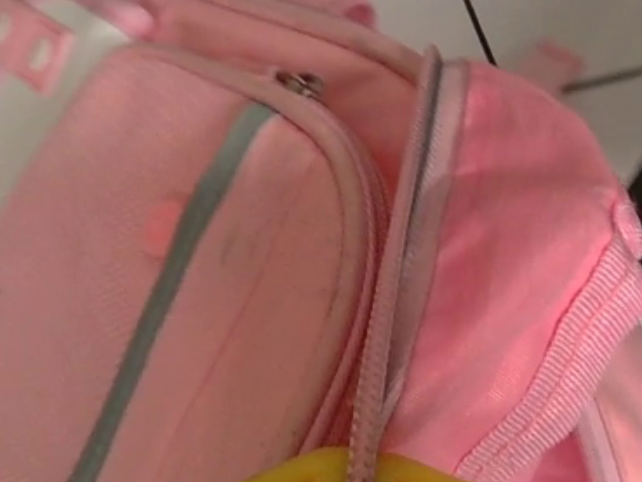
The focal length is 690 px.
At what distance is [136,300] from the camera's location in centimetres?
26.6

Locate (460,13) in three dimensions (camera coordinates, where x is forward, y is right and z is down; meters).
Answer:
(0.385, 0.079, -0.129)

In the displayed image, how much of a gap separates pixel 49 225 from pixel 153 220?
5.0 cm

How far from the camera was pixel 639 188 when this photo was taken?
7.43 inches

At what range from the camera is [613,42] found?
374 millimetres

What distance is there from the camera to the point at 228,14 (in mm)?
311

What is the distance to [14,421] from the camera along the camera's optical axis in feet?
0.876

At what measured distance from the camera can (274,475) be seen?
0.271 feet

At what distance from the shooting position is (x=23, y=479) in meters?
0.259

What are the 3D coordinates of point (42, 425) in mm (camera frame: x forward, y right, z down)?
(265, -105, 70)

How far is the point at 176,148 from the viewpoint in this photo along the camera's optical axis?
275 mm

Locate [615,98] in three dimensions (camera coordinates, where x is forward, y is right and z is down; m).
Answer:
(0.362, 0.158, -0.077)

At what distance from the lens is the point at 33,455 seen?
26.1 cm
